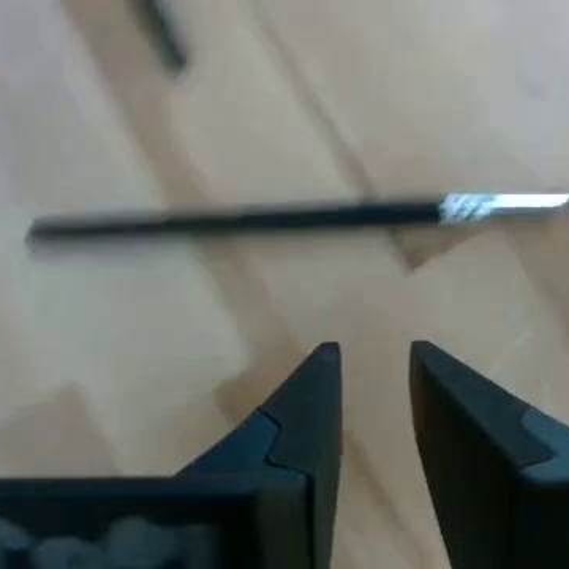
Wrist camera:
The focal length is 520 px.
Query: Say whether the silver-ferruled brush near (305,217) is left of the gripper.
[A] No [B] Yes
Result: B
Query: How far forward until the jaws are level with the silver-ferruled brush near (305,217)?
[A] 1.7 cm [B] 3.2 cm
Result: B
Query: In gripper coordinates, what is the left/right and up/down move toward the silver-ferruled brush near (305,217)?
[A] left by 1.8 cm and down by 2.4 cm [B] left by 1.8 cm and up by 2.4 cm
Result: B
